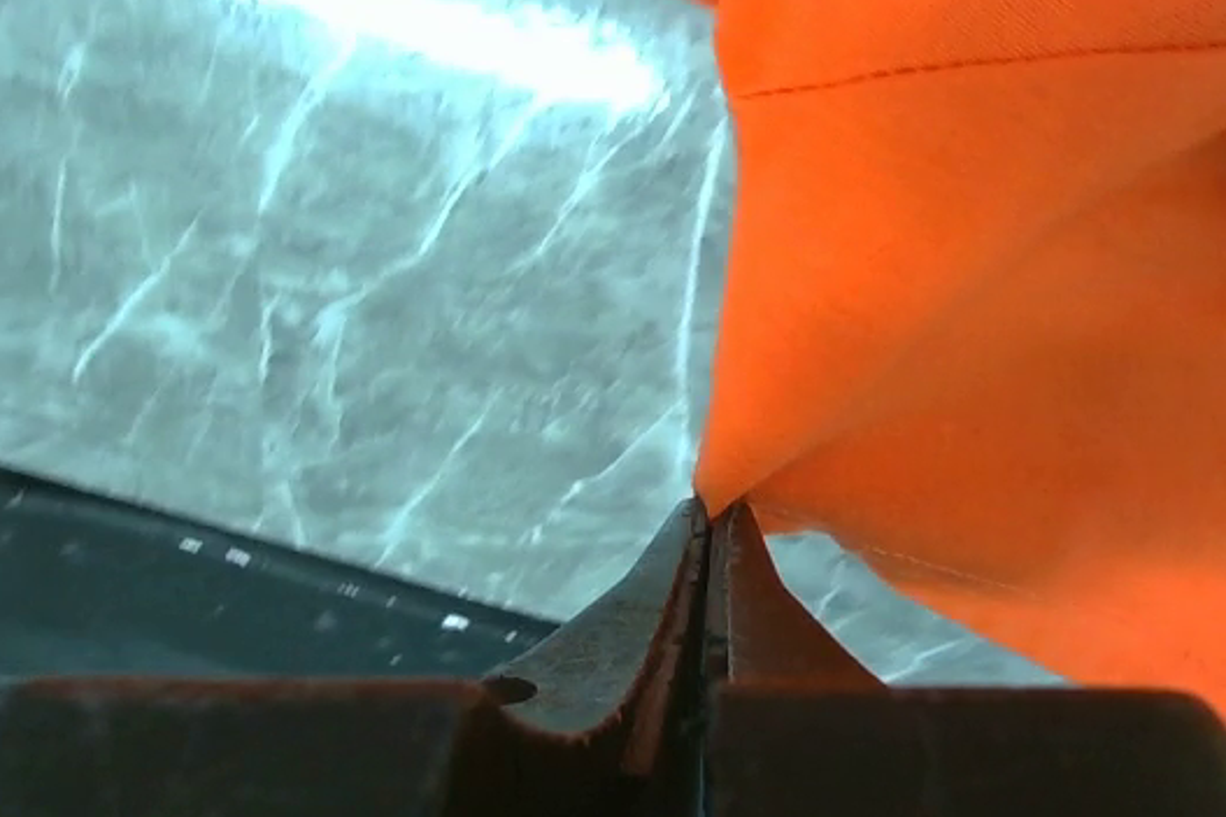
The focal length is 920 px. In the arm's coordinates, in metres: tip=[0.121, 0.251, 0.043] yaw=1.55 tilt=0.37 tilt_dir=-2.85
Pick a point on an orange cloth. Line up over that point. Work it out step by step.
Orange cloth: at (1096, 338)
Spot straight below the gripper: (726, 476)
Gap right in the image ≈ 0.063 m
Gap up in the image ≈ 0.021 m
Image right, in the arm's axes = (cos(yaw), sin(yaw)) = (cos(1.55), sin(1.55)) = (0.021, 1.000)
Image up, in the arm's axes = (-sin(yaw), cos(yaw)) = (-1.000, 0.021)
Move = gap right × image right + gap up × image up = 0.063 × (0.021, 1.000) + 0.021 × (-1.000, 0.021) = (-0.020, 0.063) m
New position = tip + move = (0.121, 0.251) + (-0.020, 0.063) = (0.101, 0.314) m
Length of the move = √((-0.020)² + 0.063²) = 0.066 m
Lined up already (within 0.02 m)? 0.066 ≥ 0.02, so no
